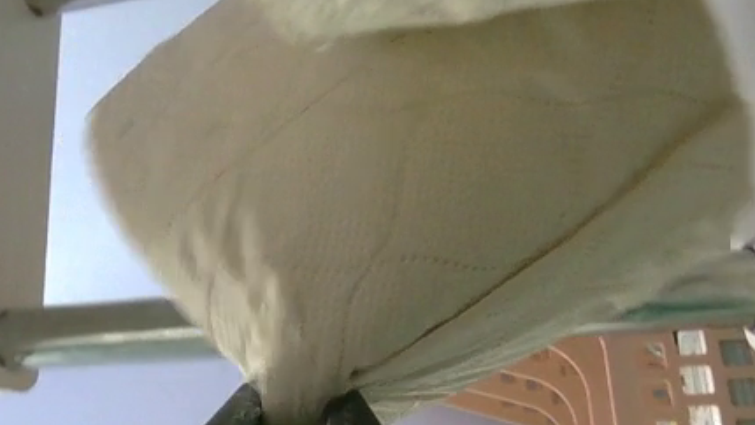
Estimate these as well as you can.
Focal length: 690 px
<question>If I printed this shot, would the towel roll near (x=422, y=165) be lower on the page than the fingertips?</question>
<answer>no</answer>
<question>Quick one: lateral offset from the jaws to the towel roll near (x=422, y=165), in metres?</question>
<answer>0.020 m right</answer>
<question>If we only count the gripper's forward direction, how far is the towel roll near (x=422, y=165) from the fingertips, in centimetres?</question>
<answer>~2.1 cm</answer>
